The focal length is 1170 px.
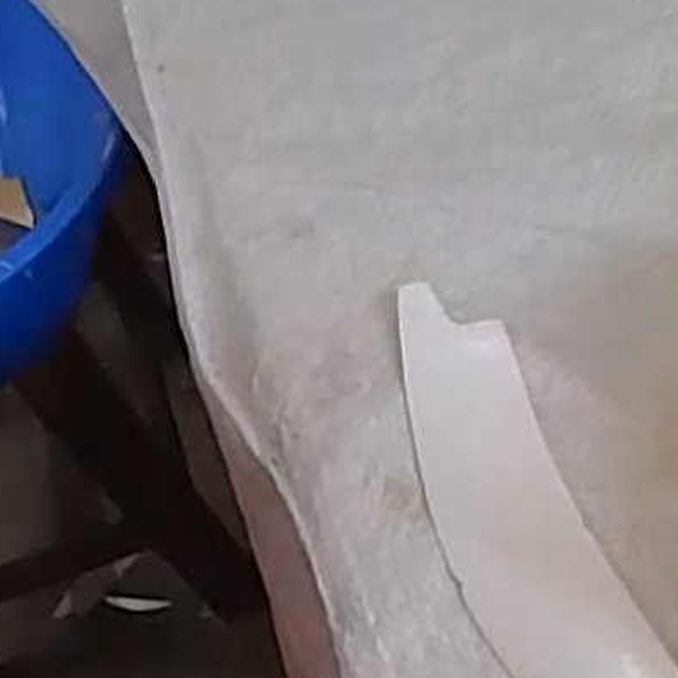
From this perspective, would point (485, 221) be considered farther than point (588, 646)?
Yes

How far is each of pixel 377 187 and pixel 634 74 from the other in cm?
9.4

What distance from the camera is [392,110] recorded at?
0.37 meters

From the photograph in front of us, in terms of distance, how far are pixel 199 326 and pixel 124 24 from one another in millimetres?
125

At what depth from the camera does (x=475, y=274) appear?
1.066 ft

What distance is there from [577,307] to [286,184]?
9.9cm

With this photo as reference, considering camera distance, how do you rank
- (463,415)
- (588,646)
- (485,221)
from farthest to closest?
(485,221) → (463,415) → (588,646)

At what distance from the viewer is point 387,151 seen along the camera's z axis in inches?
13.98

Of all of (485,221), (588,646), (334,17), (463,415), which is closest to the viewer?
(588,646)

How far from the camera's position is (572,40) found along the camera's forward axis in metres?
0.38

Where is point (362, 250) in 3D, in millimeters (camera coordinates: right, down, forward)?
(7, -26, 337)

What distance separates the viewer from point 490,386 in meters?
0.30

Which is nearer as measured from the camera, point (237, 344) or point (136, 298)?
point (237, 344)

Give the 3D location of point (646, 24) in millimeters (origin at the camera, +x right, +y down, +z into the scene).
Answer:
(102, -104, 378)

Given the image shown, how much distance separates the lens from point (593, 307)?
1.038 feet

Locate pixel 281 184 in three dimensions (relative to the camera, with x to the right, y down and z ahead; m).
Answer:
(-0.017, -0.047, 0.358)

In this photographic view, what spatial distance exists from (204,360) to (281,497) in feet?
0.19

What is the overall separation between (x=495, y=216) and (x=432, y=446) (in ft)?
0.25

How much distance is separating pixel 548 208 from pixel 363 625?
5.21 inches

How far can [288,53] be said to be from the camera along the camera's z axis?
393 millimetres

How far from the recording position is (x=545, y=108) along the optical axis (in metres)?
0.36

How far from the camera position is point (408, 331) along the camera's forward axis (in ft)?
1.04

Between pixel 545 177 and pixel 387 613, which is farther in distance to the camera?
pixel 545 177
